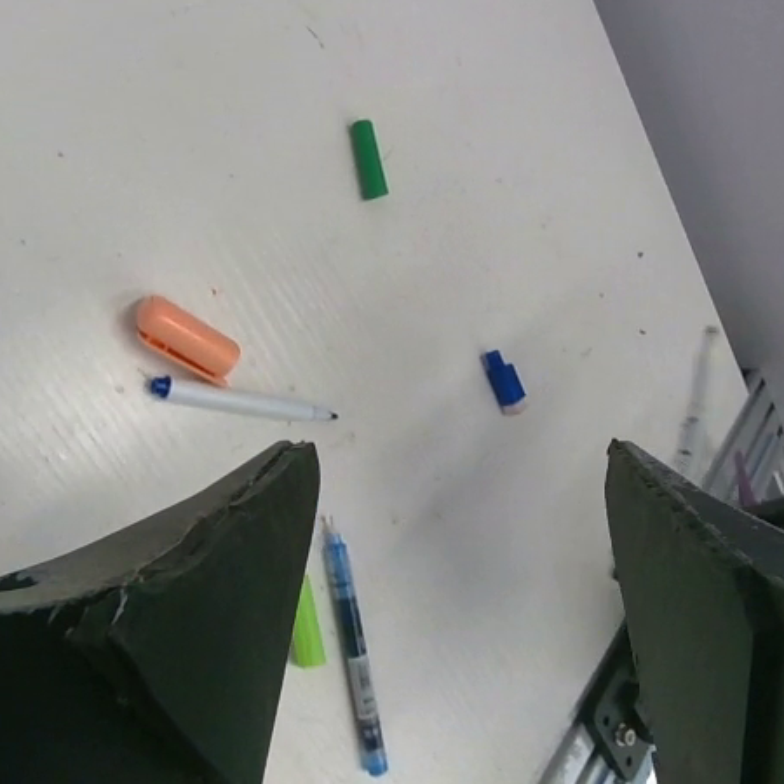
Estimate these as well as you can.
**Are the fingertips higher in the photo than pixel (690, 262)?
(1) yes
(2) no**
2

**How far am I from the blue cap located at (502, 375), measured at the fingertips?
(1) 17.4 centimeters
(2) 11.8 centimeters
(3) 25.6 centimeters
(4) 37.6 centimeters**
3

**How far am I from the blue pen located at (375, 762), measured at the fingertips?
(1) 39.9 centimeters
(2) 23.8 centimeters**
2

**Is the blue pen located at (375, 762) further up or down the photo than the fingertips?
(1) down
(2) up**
1

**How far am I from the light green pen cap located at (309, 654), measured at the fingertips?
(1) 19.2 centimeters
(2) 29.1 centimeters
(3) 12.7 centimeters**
1

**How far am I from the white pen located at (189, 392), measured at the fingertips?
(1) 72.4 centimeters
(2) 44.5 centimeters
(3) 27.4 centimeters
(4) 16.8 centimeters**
4

